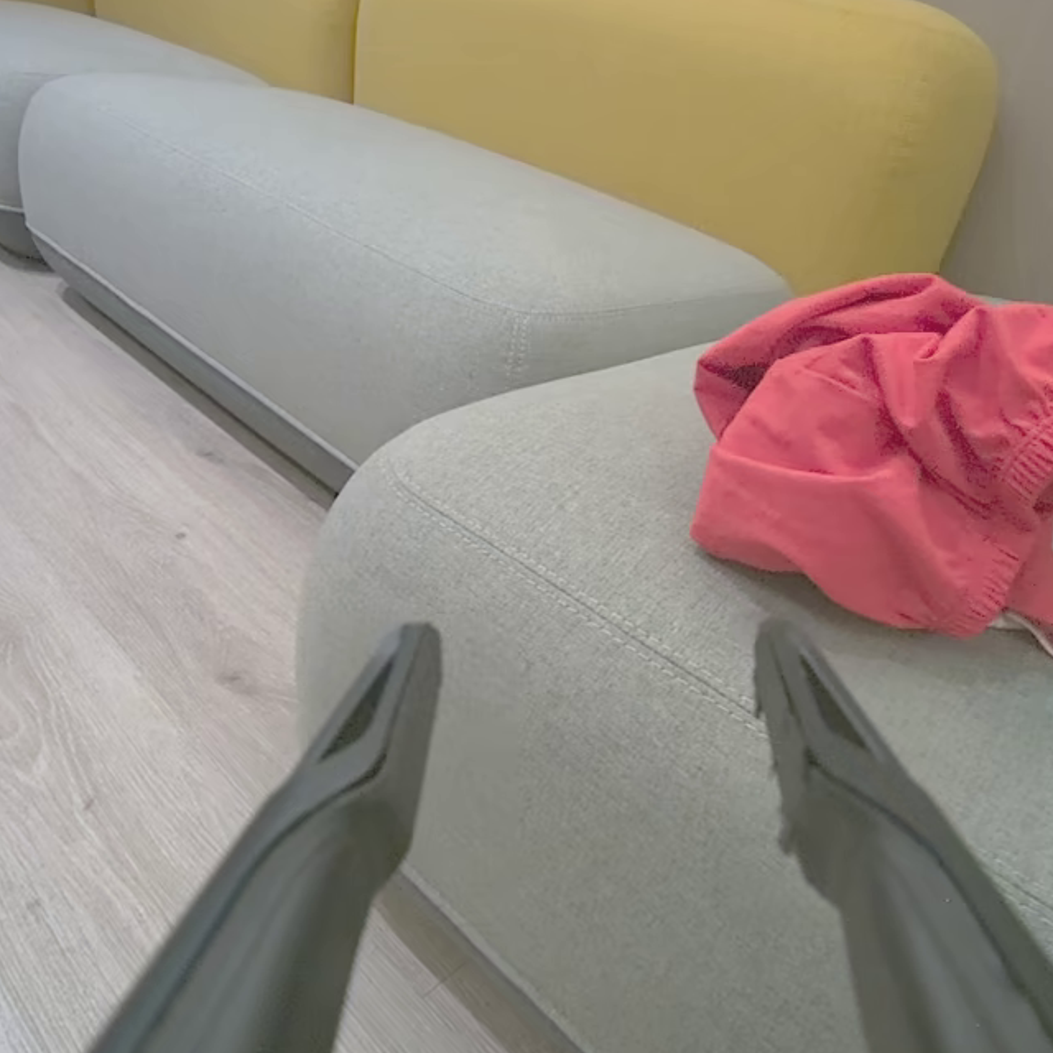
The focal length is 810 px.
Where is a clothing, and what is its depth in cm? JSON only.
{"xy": [904, 441], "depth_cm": 30.8}
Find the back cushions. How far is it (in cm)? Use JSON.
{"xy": [675, 114], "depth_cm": 114.9}
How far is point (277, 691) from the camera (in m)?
0.703
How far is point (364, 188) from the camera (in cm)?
87.4
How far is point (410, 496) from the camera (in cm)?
42.1
